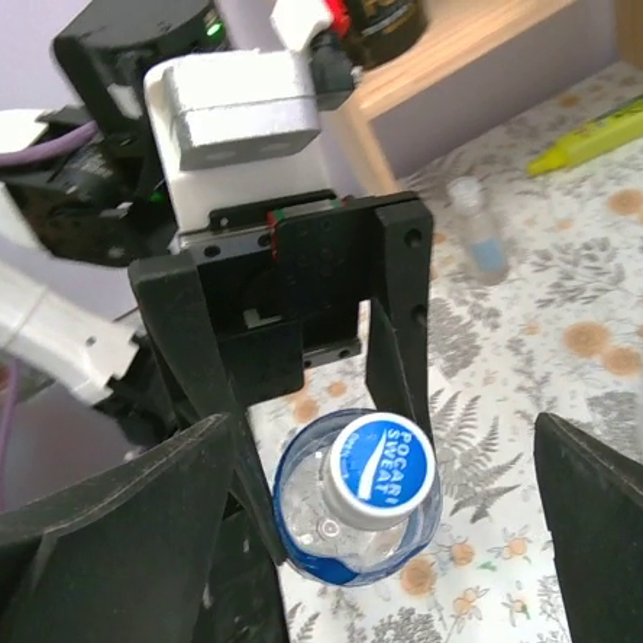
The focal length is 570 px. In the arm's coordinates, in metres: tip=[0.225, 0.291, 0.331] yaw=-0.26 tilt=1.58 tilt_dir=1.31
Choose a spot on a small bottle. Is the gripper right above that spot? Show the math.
Small bottle: pixel (356, 498)
Going straight down, the gripper lands at: (402, 453)
Offset right in the picture: about -0.013 m
Offset up in the picture: about -0.012 m
Picture right, in the arm's axes = (cos(yaw), sin(yaw)) = (cos(-0.26), sin(-0.26)) = (0.966, -0.257)
Picture up, in the arm's axes = (-sin(yaw), cos(yaw)) = (0.257, 0.966)
Move = offset right * picture right + offset up * picture up = -0.013 * (0.966, -0.257) + (-0.012) * (0.257, 0.966) = (-0.016, -0.008) m
New position = tip + move = (0.225, 0.291) + (-0.016, -0.008) = (0.209, 0.283) m
Distance to move = sqrt((-0.016)^2 + (-0.008)^2) = 0.018 m
Lined up (within 0.02 m)? 0.018 < 0.02, so yes
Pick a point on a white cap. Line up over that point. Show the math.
White cap: pixel (467, 191)
Going straight down, the gripper lands at: (402, 453)
Offset right in the picture: about 0.005 m
Offset up in the picture: about 0.372 m
Picture right, in the arm's axes = (cos(yaw), sin(yaw)) = (cos(-0.26), sin(-0.26)) = (0.966, -0.257)
Picture up, in the arm's axes = (-sin(yaw), cos(yaw)) = (0.257, 0.966)
Move = offset right * picture right + offset up * picture up = 0.005 * (0.966, -0.257) + 0.372 * (0.257, 0.966) = (0.100, 0.358) m
New position = tip + move = (0.225, 0.291) + (0.100, 0.358) = (0.325, 0.649) m
Distance to move = sqrt(0.100^2 + 0.358^2) = 0.372 m
Lined up already (within 0.02 m)? 0.372 >= 0.02, so no
